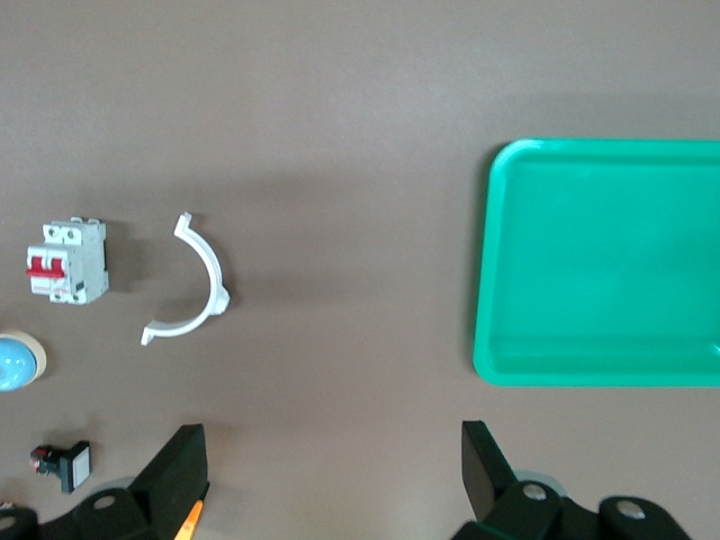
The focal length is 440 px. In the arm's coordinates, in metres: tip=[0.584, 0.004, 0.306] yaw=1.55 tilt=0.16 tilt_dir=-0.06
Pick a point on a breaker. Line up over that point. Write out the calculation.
Breaker: pixel (68, 262)
Going straight down, the gripper lands at: (351, 249)
Gap right in the picture ≈ -0.259 m
Gap up in the picture ≈ 0.006 m (measured in the arm's xy plane; from this camera angle, the point appears below the landing spot)
Picture right, in the arm's axes = (cos(yaw), sin(yaw)) = (cos(1.55), sin(1.55)) = (0.021, 1.000)
Picture up, in the arm's axes = (-sin(yaw), cos(yaw)) = (-1.000, 0.021)
Move = gap right × picture right + gap up × picture up = -0.259 × (0.021, 1.000) + 0.006 × (-1.000, 0.021) = (-0.011, -0.259) m
Target = tip + move = (0.584, 0.004) + (-0.011, -0.259) = (0.573, -0.255) m
Length of the move = √((-0.011)² + (-0.259)²) = 0.259 m
Lined up before the move (within 0.02 m)? 0.259 ≥ 0.02, so no
